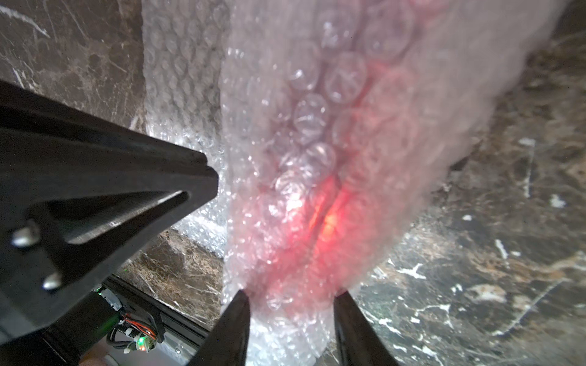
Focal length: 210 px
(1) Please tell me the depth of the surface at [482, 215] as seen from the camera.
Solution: The camera is 9.6cm from the surface at [482, 215].
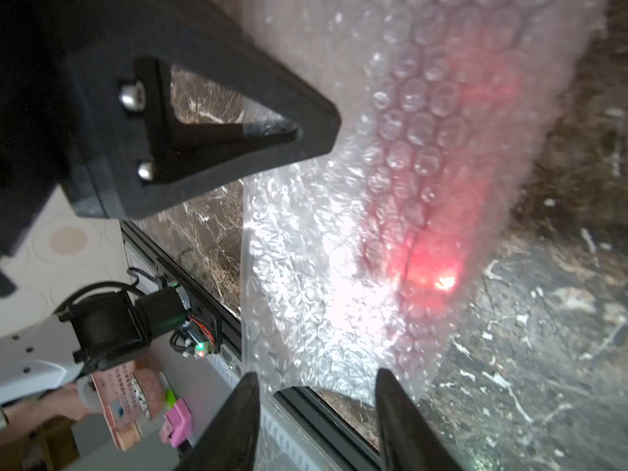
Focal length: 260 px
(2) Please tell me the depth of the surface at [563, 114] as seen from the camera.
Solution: The camera is 10.9cm from the surface at [563, 114].
